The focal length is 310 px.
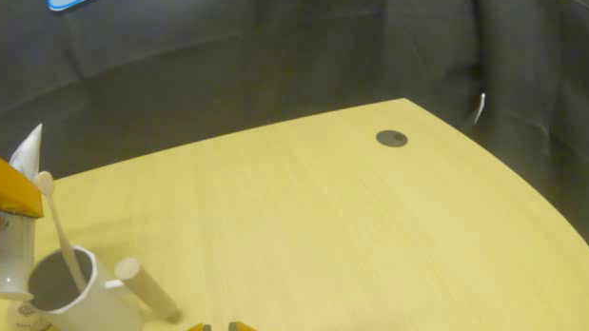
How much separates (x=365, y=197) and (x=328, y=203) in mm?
50

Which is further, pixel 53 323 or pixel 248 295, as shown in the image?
pixel 248 295

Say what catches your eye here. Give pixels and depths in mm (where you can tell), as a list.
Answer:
- coaster (27, 321): 206 mm
- short wooden cylinder (147, 288): 200 mm
- toothpaste (16, 236)
- cup (88, 302): 170 mm
- toothbrush (59, 226)

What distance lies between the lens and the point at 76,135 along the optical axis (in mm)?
525

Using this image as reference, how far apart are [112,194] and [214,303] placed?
30.4 centimetres

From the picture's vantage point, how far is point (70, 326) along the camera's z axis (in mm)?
163

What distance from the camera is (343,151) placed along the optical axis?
490mm

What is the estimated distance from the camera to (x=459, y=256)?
294mm

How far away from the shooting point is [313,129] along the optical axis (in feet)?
1.863

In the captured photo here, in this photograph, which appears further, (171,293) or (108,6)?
(108,6)

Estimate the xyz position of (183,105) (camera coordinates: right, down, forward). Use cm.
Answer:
(-21.3, -13.9, 56.3)

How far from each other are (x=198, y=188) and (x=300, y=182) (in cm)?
15.1

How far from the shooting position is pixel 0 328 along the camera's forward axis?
18.6 centimetres

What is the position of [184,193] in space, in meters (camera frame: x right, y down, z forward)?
(-0.163, 0.047, 0.430)

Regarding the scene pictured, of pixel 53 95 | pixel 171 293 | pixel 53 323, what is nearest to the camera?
pixel 53 323

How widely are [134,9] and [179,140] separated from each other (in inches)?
12.66

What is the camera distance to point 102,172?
50.3 centimetres

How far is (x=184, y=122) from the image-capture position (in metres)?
0.583
